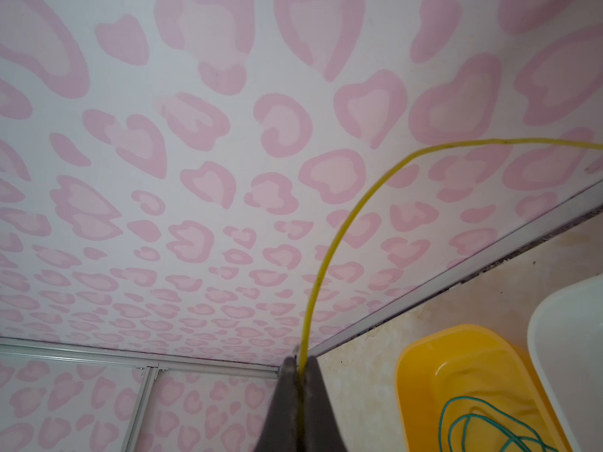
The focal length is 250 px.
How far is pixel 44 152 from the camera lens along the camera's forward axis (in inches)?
10.16

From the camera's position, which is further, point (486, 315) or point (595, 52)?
point (486, 315)

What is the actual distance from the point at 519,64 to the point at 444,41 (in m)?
0.06

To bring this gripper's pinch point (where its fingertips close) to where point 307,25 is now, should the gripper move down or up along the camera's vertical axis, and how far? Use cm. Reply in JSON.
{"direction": "up", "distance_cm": 18.2}

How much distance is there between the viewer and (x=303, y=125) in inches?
9.14

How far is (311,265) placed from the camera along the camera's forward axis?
40.8 centimetres

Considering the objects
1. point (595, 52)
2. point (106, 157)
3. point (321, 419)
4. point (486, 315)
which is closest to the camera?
point (321, 419)

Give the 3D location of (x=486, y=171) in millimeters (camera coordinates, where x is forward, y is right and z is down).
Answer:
(269, 194, -53)

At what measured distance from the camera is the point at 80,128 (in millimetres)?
237

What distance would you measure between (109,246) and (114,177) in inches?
5.85

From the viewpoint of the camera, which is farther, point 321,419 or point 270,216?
point 270,216

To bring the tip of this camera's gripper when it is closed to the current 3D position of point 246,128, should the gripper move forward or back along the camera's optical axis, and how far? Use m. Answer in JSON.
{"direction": "forward", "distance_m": 0.140}

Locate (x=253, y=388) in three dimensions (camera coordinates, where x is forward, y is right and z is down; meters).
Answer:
(0.857, -0.164, 0.518)

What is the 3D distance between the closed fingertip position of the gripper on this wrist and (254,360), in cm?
83.7

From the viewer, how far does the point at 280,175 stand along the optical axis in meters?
0.28

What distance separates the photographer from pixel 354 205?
0.31 meters

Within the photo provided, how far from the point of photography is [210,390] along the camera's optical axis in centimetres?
79.8

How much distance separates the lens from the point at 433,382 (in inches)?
13.87

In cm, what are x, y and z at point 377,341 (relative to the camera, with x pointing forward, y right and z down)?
(48.3, 14.4, 20.6)

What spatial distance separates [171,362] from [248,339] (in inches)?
11.57

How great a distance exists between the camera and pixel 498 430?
280 millimetres

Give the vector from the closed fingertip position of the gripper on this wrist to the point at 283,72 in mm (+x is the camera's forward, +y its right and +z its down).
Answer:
(105, -12, -164)

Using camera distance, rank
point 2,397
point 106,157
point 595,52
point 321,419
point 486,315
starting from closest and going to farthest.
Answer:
point 321,419
point 595,52
point 106,157
point 486,315
point 2,397

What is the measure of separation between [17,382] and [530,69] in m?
1.10

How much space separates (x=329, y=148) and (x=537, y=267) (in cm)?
27.0

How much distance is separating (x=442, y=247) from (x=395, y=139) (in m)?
0.20

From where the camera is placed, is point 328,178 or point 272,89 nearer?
point 272,89
